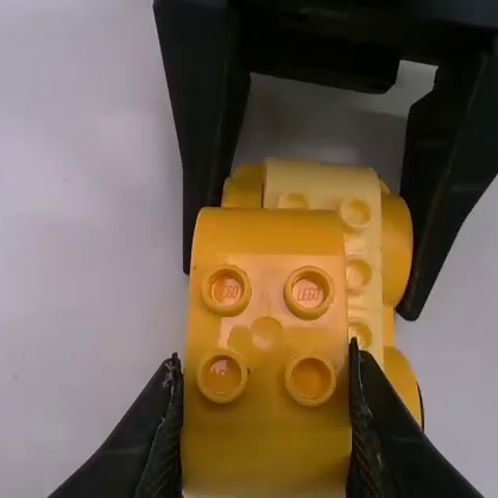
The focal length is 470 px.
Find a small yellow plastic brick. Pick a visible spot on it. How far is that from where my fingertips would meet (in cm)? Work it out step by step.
Where the fingertips would meet: at (246, 385), depth ≈ 9.5 cm
Small yellow plastic brick: at (272, 360), depth ≈ 9.0 cm
Forward = object depth − fingertip depth = 9.0 − 9.5 = -0.5 cm
Right of the fingertips ≈ 0.5 cm
Down from the fingertips ≈ -0.7 cm
Total distance = √(forward² + right² + down²) = √((-0.5)² + 0.5² + (-0.7)²) = 1.0 cm
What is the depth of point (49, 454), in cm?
13.4
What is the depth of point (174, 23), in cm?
11.6
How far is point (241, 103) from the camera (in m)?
0.162
